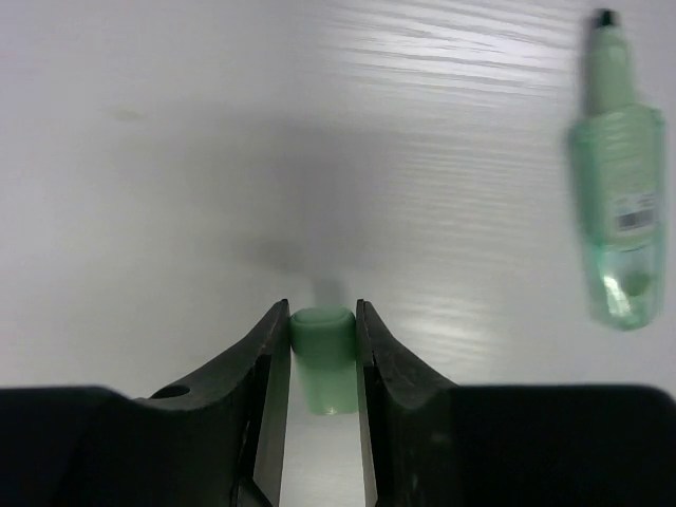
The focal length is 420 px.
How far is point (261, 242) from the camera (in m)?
0.170
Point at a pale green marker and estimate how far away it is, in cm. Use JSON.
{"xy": [322, 332], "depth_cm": 13.8}
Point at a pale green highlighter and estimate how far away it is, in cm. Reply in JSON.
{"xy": [618, 142], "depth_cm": 13.8}
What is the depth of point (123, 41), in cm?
14.7
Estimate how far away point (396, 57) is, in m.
0.142
